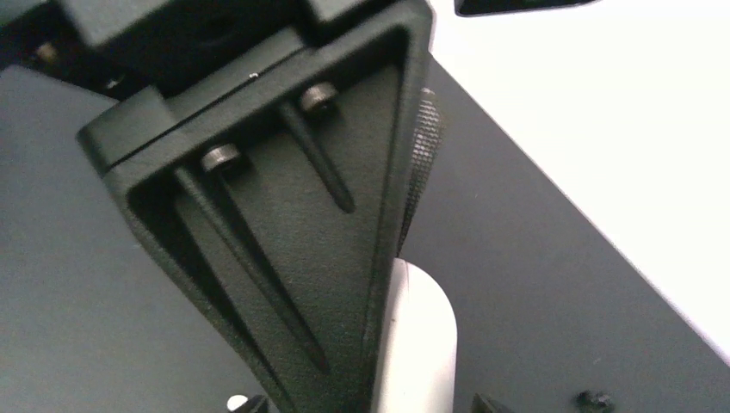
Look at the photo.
pixel (342, 170) distance to camera: 0.075 meters
straight-line distance pixel (498, 358) to pixel (616, 382): 0.163 meters
pixel (616, 382) distance from lens: 0.428 meters
range to pixel (498, 358): 0.390 meters
pixel (146, 356) z-depth: 0.280 meters
distance from camera to pixel (282, 342): 0.083 meters
extra depth of pixel (528, 73) over pixel (30, 230): 0.329 meters
true distance pixel (30, 230) to pixel (146, 356): 0.146 meters
